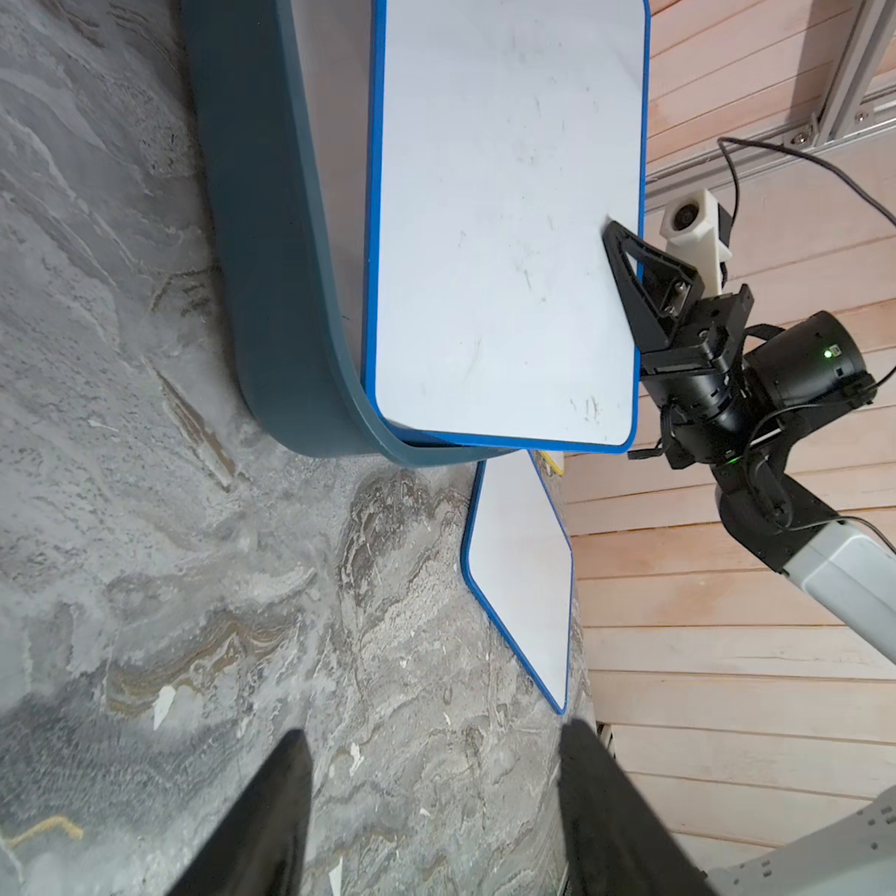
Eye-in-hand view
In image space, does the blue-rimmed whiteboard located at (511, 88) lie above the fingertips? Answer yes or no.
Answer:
yes
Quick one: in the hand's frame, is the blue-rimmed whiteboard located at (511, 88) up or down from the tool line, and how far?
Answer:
13.1 centimeters up
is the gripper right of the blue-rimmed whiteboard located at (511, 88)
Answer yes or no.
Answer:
no
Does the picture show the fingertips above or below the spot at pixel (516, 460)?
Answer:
below
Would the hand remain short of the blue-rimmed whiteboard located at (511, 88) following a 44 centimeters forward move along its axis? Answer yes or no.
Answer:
no
